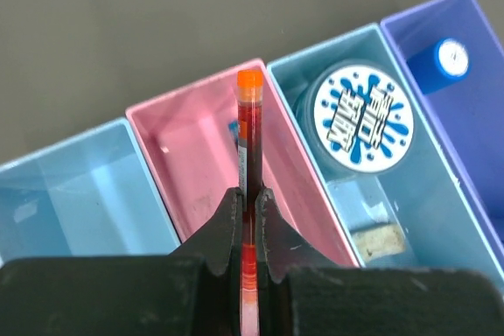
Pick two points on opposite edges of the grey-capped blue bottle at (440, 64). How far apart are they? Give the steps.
Real span ≈ 2.7 cm
Edges: (430, 46), (451, 84)
Span in pixels = √((451 - 430)² + (84 - 46)²) = 43 px
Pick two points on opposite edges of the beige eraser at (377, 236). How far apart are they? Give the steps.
Real span ≈ 2.1 cm
Edges: (374, 226), (383, 256)
Span in pixels = √((383 - 374)² + (256 - 226)²) = 31 px
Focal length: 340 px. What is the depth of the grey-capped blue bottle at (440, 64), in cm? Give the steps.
Depth = focal length · real span / span in pixels = 340 · 2.7 / 43 = 21.3 cm
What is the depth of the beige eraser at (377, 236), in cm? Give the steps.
Depth = focal length · real span / span in pixels = 340 · 2.1 / 31 = 23.0 cm
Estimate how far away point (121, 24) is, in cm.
24.3
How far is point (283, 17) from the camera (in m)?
0.267
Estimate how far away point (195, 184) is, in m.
0.231
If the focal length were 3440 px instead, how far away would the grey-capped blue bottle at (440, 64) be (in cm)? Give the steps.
Depth = focal length · real span / span in pixels = 3440 · 2.7 / 43 = 216.0 cm
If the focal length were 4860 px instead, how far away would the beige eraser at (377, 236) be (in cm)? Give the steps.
Depth = focal length · real span / span in pixels = 4860 · 2.1 / 31 = 329.2 cm
